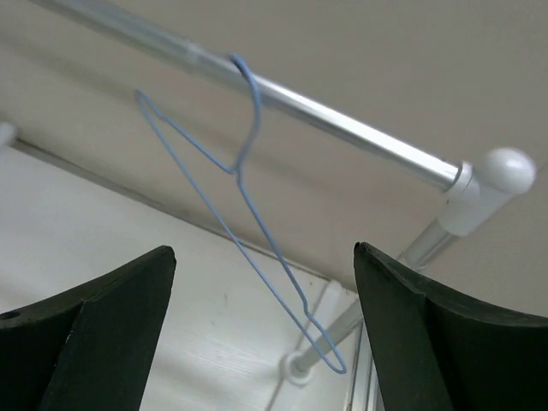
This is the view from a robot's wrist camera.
Operator: What distance is there between the surface at x=315, y=149 and the surface at x=199, y=213?
A. 0.622 m
B. 1.238 m
C. 0.312 m
Robot: C. 0.312 m
Operator: Which one is less deep in the scene, the surface at x=199, y=213 or the surface at x=359, y=108?
A. the surface at x=199, y=213
B. the surface at x=359, y=108
Robot: B. the surface at x=359, y=108
Operator: how about the surface at x=393, y=319, is it farther than 0.05 m from the camera
A. No
B. Yes
Robot: B. Yes
